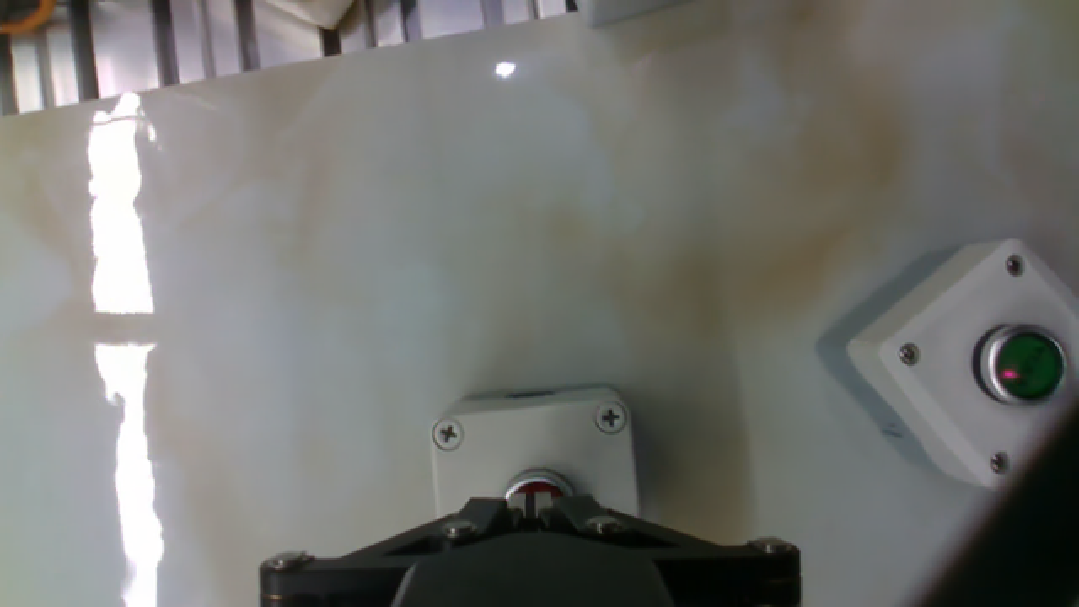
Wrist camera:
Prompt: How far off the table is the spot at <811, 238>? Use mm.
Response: 0

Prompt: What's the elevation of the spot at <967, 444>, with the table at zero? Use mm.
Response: 71

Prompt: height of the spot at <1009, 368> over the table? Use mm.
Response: 82

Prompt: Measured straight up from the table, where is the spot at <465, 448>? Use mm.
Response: 85

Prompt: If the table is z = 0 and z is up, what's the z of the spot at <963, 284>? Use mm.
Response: 71

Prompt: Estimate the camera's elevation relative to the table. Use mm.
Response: 358

